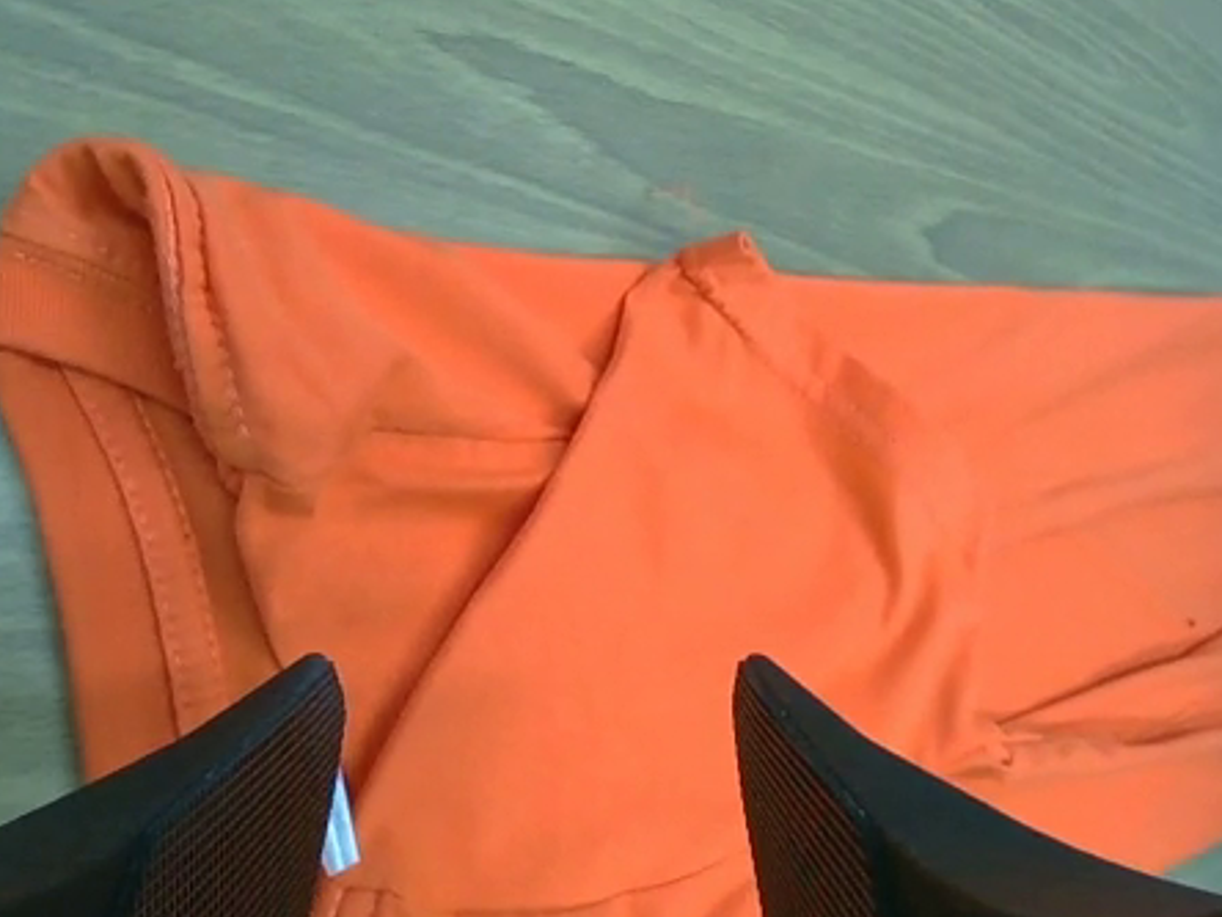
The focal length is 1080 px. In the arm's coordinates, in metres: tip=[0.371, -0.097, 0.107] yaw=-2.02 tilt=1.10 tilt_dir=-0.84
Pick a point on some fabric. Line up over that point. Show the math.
Fabric: pixel (529, 486)
Going straight down, the gripper lands at: (294, 657)
Error right in the picture ≈ 0.056 m
Error up in the picture ≈ 0.039 m
Picture right, in the arm's axes = (cos(yaw), sin(yaw)) = (cos(-2.02), sin(-2.02)) = (-0.434, -0.901)
Picture up, in the arm's axes = (-sin(yaw), cos(yaw)) = (0.901, -0.434)
Move = error right × picture right + error up × picture up = 0.056 × (-0.434, -0.901) + 0.039 × (0.901, -0.434) = (0.011, -0.067) m
New position = tip + move = (0.371, -0.097) + (0.011, -0.067) = (0.382, -0.164) m
Distance to move = √(0.011² + (-0.067)²) = 0.068 m
Already lined up (within 0.02 m)? 0.068 ≥ 0.02, so no
